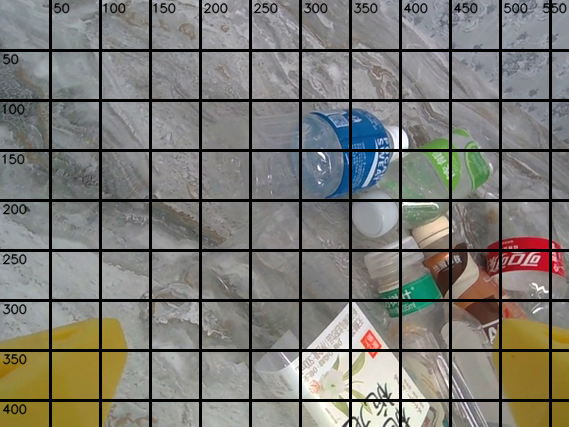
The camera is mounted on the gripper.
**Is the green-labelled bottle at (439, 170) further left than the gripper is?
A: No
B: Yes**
A

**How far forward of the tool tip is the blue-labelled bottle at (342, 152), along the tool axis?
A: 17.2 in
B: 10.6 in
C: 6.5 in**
C

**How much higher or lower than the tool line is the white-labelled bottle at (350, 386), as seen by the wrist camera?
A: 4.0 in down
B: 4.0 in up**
A

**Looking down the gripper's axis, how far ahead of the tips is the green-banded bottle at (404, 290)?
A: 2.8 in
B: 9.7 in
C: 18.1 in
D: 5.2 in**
D

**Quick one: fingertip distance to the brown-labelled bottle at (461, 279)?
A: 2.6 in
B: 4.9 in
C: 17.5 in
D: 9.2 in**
D

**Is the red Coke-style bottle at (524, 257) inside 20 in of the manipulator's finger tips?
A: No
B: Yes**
B

